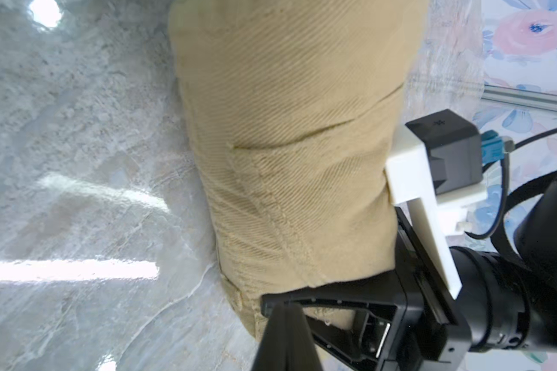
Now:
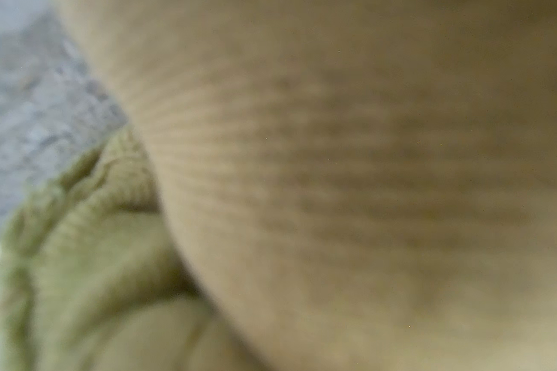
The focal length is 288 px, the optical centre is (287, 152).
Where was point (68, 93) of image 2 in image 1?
[112, 24]
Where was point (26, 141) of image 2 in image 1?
[96, 44]
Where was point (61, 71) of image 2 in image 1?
[109, 13]
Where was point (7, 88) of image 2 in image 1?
[88, 18]
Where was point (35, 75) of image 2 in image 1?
[99, 14]
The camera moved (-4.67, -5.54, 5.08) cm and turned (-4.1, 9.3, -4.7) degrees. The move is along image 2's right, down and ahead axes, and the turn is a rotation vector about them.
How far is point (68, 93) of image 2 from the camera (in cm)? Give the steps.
In image 1: (112, 24)
Lens distortion: small, but non-square pixels can throw off triangulation
Depth ≈ 5.4 cm
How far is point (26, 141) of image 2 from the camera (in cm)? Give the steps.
In image 1: (96, 44)
Lens distortion: small, but non-square pixels can throw off triangulation
Depth ≈ 5.2 cm
